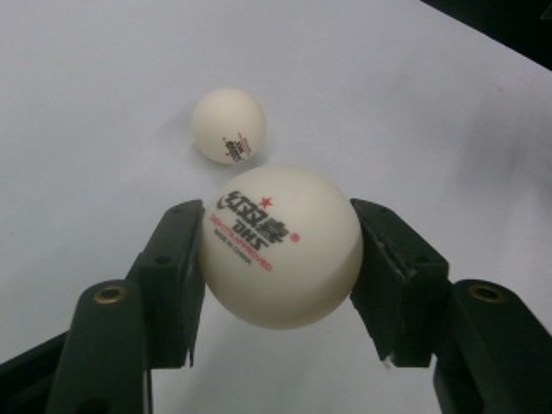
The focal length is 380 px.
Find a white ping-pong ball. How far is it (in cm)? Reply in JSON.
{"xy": [280, 247], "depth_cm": 7.0}
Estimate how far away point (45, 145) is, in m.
0.19
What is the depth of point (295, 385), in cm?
15.7
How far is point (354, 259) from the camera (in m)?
0.07
